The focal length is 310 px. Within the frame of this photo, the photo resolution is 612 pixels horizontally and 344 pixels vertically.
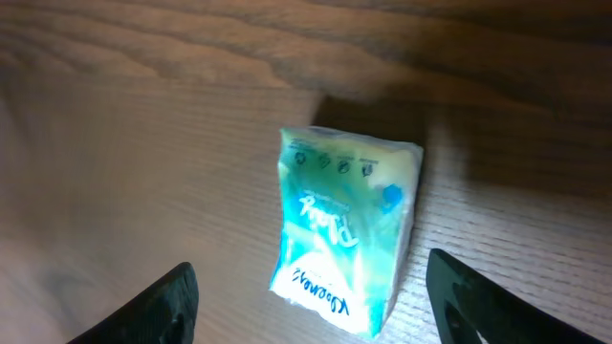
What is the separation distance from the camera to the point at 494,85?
106mm

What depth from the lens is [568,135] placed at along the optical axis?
0.326 feet

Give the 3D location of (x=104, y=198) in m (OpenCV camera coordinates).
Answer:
(-0.152, 0.021, 0.235)

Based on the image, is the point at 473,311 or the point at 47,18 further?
the point at 47,18

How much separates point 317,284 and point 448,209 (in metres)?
0.06

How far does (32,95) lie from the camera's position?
0.26m

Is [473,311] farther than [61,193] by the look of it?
No

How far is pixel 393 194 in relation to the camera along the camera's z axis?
9.9 centimetres

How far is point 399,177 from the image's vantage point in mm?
99

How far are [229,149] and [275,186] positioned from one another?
3.4cm

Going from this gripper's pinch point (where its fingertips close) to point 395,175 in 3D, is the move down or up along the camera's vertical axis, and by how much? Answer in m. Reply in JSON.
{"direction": "up", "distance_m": 0.033}

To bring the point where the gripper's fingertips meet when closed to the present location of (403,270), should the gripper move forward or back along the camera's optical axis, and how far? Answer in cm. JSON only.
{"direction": "forward", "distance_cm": 4.0}

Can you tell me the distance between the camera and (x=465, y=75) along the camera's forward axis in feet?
0.36

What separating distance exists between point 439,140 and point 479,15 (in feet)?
0.14

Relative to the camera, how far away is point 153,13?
6.83 inches

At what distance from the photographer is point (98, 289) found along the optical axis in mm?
269

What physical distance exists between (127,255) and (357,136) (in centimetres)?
21.1

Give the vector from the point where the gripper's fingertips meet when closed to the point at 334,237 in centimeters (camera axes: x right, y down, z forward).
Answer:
(1.1, -1.1, 1.7)

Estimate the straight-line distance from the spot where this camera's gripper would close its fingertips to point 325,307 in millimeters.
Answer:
34

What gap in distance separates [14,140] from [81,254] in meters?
0.13

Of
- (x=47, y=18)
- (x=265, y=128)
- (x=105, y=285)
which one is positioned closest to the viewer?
(x=265, y=128)

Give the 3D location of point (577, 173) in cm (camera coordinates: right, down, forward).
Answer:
(8.9, 0.1, 10.0)

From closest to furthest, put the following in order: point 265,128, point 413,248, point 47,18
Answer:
point 413,248 → point 265,128 → point 47,18

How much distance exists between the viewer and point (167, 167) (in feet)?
0.64

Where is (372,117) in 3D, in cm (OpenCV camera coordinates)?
(2.8, -2.2, 12.8)

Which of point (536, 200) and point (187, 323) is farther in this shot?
point (536, 200)

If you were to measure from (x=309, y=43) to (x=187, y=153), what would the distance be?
9.7 centimetres
